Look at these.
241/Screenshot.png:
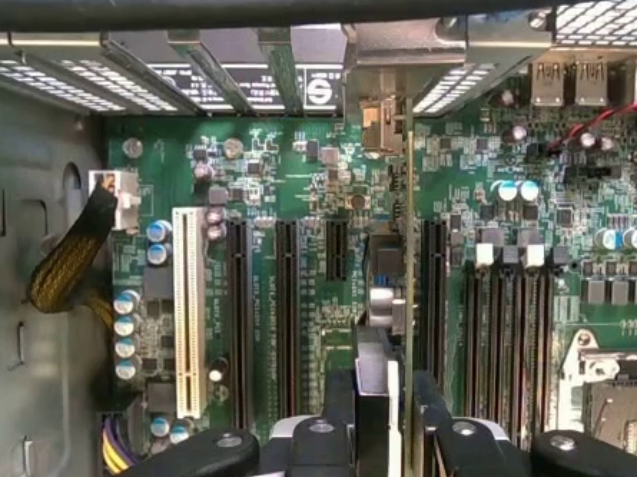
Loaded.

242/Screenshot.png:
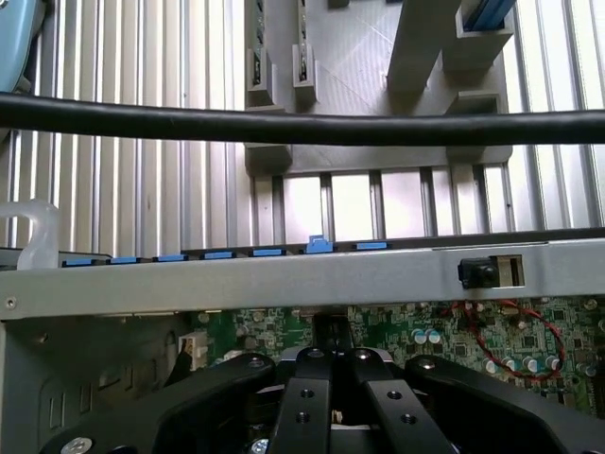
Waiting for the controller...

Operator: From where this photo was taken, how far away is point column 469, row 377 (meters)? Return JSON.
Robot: {"result_m": 0.099}
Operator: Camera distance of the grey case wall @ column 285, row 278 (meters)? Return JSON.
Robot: {"result_m": 0.123}
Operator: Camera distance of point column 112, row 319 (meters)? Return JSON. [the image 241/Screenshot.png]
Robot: {"result_m": 0.246}
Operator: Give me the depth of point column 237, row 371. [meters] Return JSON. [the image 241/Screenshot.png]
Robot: {"result_m": 0.237}
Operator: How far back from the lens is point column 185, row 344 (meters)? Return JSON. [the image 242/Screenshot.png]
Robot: {"result_m": 0.254}
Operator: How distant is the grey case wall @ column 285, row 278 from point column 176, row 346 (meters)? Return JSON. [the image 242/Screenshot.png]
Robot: {"result_m": 0.189}
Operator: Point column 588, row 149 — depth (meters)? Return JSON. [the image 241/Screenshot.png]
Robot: {"result_m": 0.237}
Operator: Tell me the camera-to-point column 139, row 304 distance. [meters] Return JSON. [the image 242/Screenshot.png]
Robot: {"result_m": 0.127}
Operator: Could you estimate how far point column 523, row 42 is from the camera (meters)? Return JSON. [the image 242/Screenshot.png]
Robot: {"result_m": 0.298}
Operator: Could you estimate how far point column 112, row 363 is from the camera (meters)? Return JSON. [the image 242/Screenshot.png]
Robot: {"result_m": 0.200}
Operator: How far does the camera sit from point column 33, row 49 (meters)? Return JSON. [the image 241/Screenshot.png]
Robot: {"result_m": 0.131}
